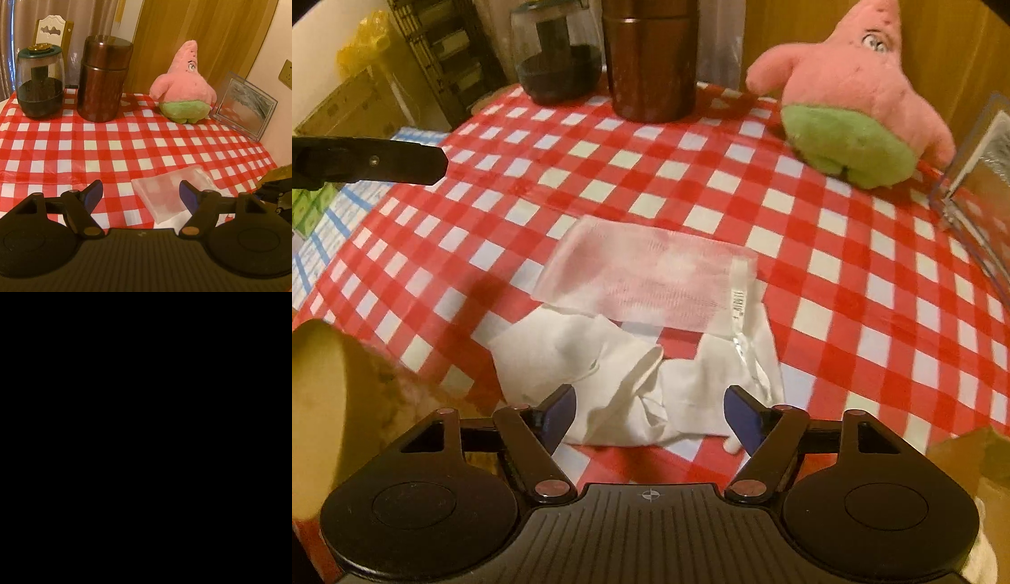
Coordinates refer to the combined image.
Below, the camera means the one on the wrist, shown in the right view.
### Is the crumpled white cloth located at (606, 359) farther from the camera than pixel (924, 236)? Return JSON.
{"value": false}

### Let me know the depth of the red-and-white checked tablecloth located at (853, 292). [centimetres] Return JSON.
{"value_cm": 22.8}

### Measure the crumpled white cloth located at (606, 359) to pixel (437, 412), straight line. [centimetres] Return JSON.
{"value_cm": 11.9}

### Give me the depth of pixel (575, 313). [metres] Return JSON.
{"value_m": 0.221}

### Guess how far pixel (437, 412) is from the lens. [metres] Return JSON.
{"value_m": 0.080}

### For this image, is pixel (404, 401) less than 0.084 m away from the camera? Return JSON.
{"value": false}

